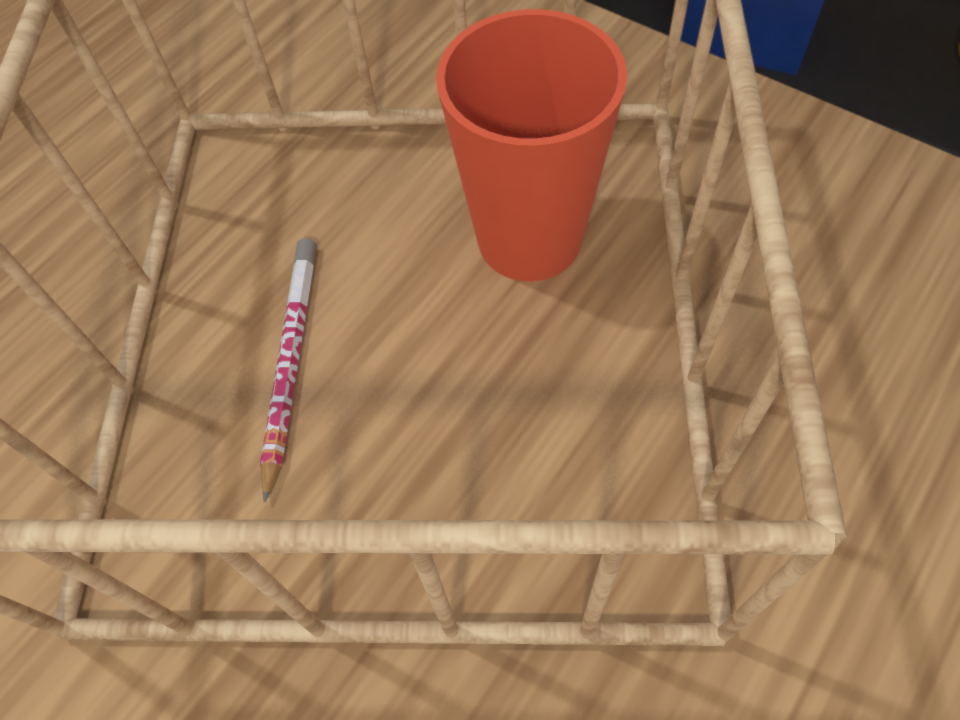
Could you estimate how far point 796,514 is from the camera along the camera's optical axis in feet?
1.01

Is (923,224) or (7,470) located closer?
(7,470)

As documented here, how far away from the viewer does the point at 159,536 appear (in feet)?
0.62

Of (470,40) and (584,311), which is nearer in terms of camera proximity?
(470,40)

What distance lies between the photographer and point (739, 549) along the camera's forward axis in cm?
18.3

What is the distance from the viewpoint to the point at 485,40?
309mm

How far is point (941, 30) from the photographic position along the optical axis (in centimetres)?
79.5

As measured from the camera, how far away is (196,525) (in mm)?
190

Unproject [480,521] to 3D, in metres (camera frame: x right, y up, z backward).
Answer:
(0.000, -0.036, -0.188)

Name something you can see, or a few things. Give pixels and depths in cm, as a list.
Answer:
- pencil (287, 365): 33.9 cm

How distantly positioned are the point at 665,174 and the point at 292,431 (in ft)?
0.66

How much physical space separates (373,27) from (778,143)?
0.717ft

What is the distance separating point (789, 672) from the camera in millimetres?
282

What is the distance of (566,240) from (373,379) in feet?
0.32

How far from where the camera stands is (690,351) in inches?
13.11

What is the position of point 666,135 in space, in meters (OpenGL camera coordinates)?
(0.087, 0.105, -0.388)

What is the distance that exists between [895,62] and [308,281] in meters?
0.67

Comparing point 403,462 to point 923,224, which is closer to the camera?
point 403,462
